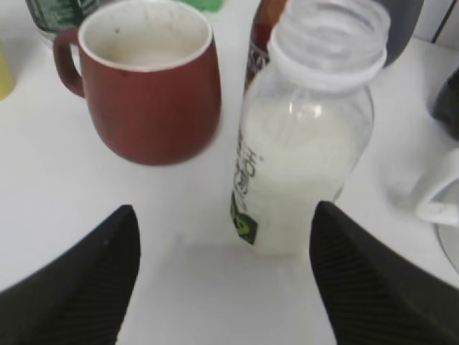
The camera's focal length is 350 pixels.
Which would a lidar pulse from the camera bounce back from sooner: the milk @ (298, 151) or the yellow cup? the milk
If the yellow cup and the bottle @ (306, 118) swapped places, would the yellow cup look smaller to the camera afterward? no
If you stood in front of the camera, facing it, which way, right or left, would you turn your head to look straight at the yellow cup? right
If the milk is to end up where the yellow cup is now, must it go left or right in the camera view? left
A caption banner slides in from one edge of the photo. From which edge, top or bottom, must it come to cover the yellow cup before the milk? top
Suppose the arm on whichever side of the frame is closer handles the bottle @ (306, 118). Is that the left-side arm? no
